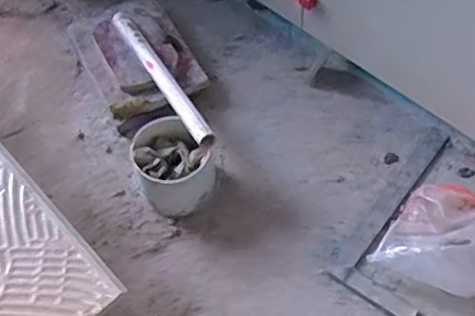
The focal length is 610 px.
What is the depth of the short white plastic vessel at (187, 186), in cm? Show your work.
Edge pixels: (135, 132), (201, 205)
Real size ≈ 13.9 cm
Size in the image = √((201 − 135)² + (205 − 132)²) = 98 px
Depth = focal length × real size ÷ size in the image = 610 × 13.9 ÷ 98 = 86.5 cm
